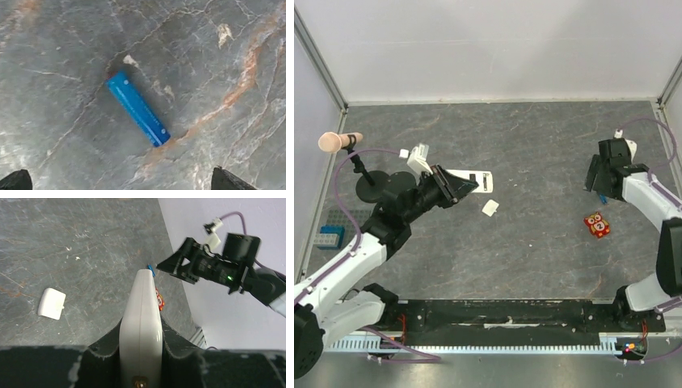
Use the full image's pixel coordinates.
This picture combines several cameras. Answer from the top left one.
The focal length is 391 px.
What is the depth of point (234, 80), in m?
0.198
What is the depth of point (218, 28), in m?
0.191
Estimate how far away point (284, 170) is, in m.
0.211
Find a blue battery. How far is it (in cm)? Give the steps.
Position in the image: (137, 108)
Edges: (112, 75), (163, 143)
Size in the image = √((163 - 112)² + (143 - 75)²) = 85 px
Actual size ≈ 4.2 cm
Distance from the camera = focal length · actual size / size in the image = 391 · 4.2 / 85 = 19.3 cm
